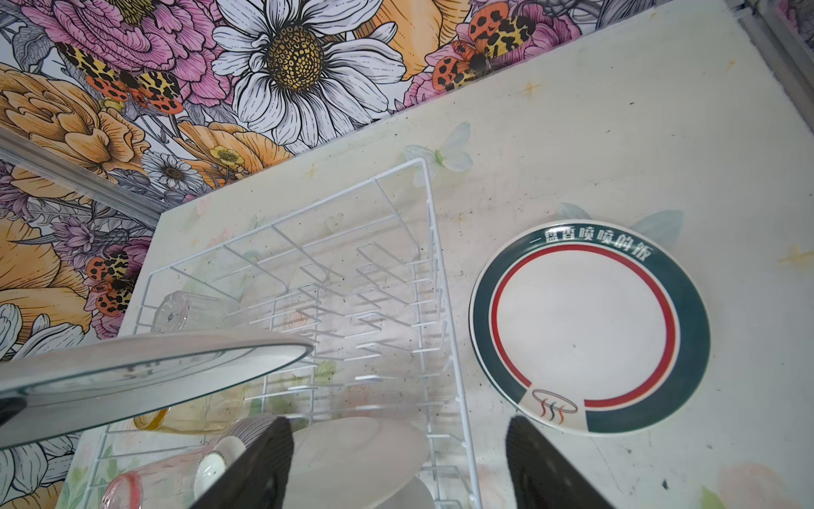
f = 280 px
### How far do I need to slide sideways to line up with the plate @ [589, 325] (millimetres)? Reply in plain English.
That's 175 mm right.

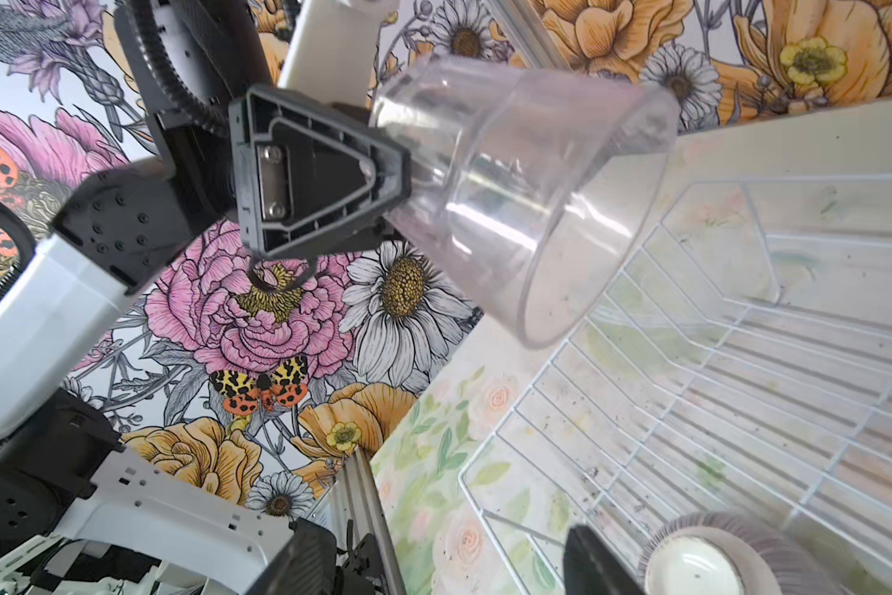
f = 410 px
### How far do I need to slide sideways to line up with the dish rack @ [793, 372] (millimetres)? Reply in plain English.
That's 284 mm right.

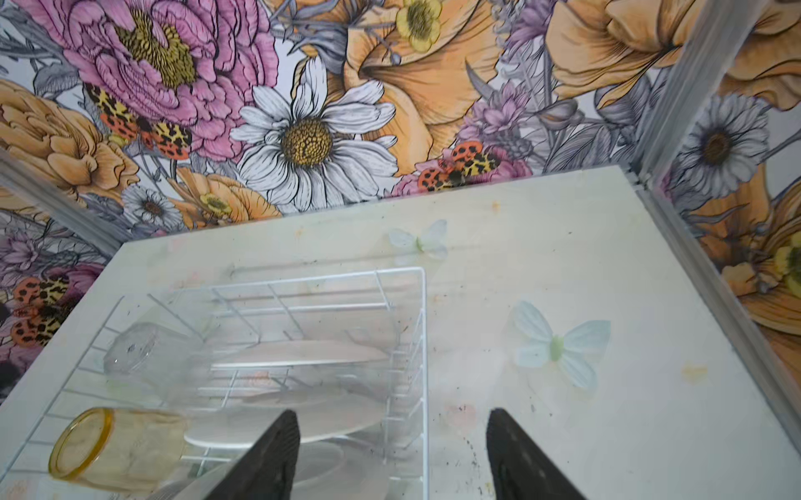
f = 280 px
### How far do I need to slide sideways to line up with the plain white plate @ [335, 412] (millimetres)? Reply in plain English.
That's 45 mm left.

